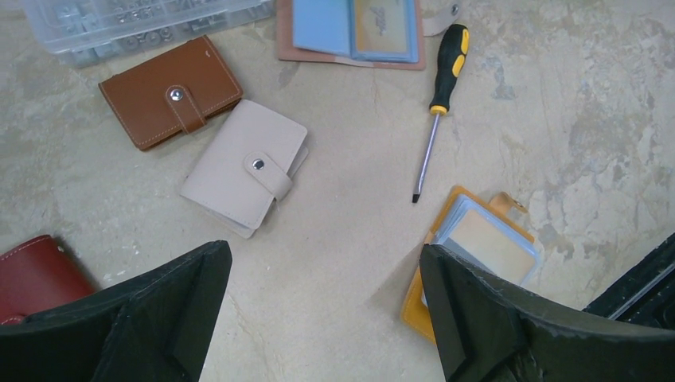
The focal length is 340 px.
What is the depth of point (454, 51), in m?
0.35
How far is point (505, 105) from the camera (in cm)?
38.9
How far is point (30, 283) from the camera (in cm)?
25.7
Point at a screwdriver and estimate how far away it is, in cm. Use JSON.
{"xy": [453, 49], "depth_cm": 35.5}
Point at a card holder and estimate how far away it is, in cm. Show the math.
Location: (251, 159)
Edges: (216, 216), (283, 116)
Span in the image = √((283 − 216)² + (216 − 116)²) = 120 px
Real span ≈ 10.7 cm
Depth = focal length × real span ÷ span in the image = 340 × 10.7 ÷ 120 = 30.3 cm
